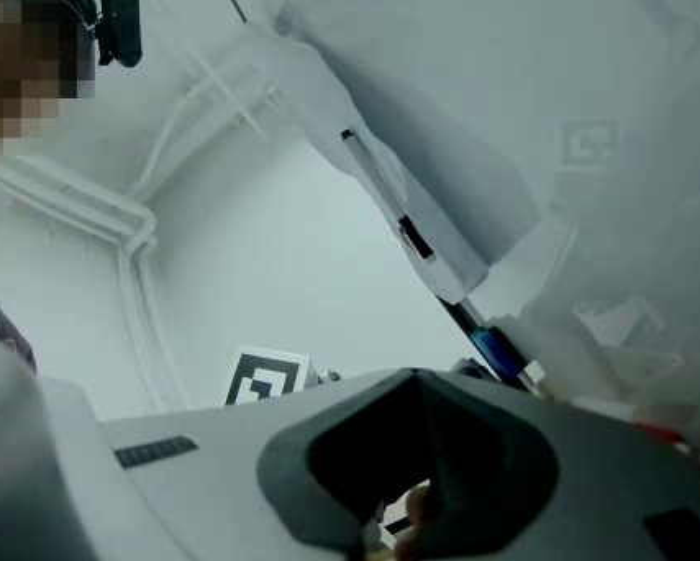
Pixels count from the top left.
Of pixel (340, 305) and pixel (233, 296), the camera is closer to pixel (340, 305).
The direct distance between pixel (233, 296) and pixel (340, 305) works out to 0.78 m.
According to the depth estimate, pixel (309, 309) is 1.55 m from the camera.
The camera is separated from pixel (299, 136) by 1.86 m.
